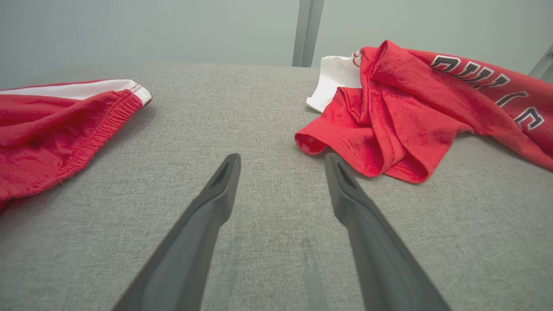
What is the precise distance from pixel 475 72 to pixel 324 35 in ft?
1.695

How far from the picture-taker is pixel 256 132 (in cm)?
21.8

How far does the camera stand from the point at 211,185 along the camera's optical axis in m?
0.083

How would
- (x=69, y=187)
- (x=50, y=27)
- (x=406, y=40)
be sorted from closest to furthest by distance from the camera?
(x=69, y=187) → (x=50, y=27) → (x=406, y=40)

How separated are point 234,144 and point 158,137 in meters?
0.074

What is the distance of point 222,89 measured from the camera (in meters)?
0.282

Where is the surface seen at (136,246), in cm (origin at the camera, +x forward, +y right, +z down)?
(13.3, -9.0, 6.4)

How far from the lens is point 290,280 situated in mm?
129

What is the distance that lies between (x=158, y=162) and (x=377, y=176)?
189 mm

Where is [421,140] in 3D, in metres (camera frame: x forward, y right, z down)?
(0.201, 0.141, -0.008)

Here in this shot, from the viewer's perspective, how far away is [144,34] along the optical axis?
1.900ft

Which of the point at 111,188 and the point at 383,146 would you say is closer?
the point at 111,188

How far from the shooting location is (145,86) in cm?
27.6

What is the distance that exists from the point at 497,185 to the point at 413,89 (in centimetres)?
12.4

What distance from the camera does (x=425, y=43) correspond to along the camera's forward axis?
27.51 inches

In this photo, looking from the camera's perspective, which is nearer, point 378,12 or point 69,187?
point 69,187

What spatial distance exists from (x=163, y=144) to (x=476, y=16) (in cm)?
99.1

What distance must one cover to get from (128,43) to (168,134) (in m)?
0.574

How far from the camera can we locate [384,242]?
0.061 meters

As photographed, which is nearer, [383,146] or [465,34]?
[383,146]

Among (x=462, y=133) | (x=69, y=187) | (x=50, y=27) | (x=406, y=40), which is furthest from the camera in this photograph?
(x=406, y=40)

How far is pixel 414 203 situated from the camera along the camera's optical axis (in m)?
0.172

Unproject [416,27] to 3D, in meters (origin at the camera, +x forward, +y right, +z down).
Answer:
(0.661, 0.452, -0.393)
